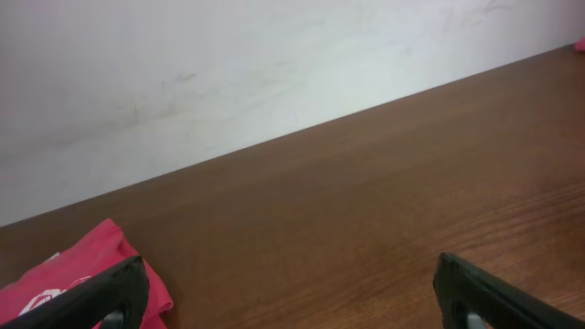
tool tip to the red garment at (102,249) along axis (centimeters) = 20.8
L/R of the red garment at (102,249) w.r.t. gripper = left
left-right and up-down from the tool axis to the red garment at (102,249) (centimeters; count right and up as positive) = (-23.5, -18.1)
